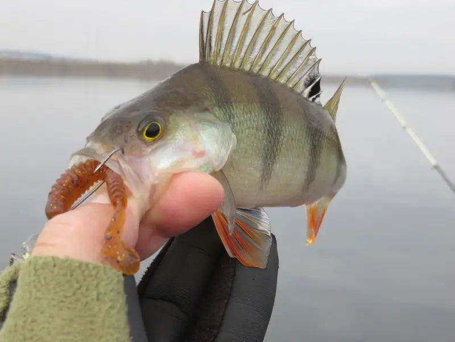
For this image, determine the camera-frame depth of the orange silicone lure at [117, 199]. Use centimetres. The depth is 23.4 centimeters.
